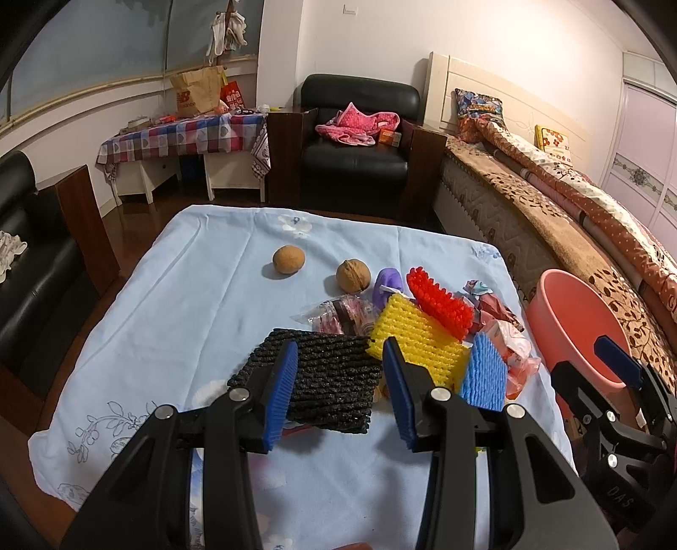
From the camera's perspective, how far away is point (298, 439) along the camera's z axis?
164 mm

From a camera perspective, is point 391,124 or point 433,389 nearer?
point 433,389

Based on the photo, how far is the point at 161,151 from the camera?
1144 mm

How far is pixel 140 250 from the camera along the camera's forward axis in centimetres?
105.5

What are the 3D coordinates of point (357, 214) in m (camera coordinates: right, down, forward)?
(0.097, -0.352, 1.395)

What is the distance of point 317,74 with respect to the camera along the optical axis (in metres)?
1.386

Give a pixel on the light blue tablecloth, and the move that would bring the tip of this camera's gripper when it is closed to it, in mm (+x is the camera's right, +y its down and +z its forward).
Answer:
(177,296), offset (-179, -16, 119)

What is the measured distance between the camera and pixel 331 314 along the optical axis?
0.237 m

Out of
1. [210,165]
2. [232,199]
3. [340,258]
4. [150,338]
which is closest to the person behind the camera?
[150,338]

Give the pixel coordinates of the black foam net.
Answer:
[321,380]

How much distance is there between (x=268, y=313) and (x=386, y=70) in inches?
76.33

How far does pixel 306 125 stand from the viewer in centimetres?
115.6

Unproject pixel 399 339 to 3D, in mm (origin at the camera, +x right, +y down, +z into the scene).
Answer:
(42, 42, 175)

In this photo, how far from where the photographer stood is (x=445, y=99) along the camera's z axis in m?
1.379

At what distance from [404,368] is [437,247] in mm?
303

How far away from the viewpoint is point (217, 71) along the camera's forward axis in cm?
118.7

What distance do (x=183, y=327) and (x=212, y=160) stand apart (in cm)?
139.0

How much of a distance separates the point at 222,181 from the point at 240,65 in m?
1.013

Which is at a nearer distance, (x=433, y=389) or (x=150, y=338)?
(x=433, y=389)
